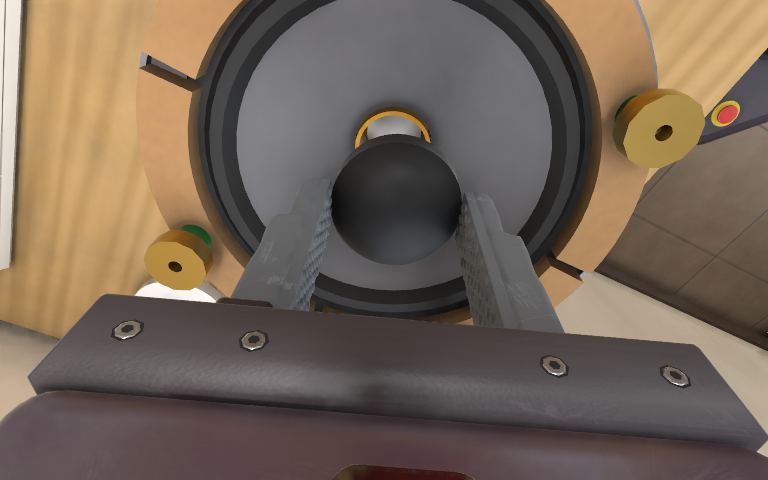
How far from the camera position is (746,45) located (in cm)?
24.2

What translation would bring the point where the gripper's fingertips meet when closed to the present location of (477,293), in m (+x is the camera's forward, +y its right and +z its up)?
(-0.038, 0.023, -0.028)

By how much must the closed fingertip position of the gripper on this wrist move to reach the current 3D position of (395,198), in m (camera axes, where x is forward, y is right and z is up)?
(-0.015, 0.000, 0.002)

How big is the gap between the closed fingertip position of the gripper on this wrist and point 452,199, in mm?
23

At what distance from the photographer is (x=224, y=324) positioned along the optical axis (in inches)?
2.88

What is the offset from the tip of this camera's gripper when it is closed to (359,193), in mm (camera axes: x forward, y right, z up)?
(-13, -13, 4)

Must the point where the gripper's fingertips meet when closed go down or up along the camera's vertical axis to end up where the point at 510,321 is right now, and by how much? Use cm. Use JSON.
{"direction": "down", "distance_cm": 3.1}

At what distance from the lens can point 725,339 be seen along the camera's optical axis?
49.69 inches

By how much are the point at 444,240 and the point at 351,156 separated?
0.047m

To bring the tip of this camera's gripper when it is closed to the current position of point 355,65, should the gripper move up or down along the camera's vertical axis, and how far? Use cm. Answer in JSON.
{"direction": "up", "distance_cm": 6.3}

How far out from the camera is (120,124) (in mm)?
277

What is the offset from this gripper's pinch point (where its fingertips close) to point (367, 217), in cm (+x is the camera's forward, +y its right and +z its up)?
(-1.0, -1.0, -0.4)

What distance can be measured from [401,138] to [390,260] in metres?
0.047

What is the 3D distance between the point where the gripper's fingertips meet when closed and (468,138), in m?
0.066

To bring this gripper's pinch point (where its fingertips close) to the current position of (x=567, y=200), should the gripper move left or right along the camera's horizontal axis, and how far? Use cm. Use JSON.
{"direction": "right", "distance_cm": 7.8}

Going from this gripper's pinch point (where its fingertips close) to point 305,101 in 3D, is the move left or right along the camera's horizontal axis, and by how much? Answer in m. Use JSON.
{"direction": "left", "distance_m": 0.040}

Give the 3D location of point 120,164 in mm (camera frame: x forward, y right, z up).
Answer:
(291, -180, 52)

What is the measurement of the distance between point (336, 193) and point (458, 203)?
0.045m

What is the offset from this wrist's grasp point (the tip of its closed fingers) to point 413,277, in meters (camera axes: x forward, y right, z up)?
(0.066, 0.011, -0.032)

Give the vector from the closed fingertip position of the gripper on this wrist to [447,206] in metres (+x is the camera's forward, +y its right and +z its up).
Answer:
(-0.010, 0.018, 0.000)
